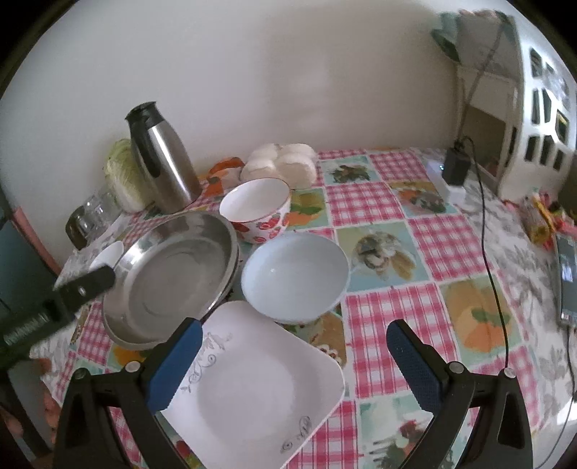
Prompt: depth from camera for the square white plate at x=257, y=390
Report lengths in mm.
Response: 195 mm

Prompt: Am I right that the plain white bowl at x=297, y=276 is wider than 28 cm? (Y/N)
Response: N

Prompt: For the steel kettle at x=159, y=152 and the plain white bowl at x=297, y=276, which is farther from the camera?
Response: The steel kettle

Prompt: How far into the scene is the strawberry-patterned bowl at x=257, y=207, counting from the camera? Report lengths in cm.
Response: 38.1 cm

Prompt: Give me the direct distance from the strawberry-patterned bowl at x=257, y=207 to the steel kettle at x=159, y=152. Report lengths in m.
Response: 0.261 m

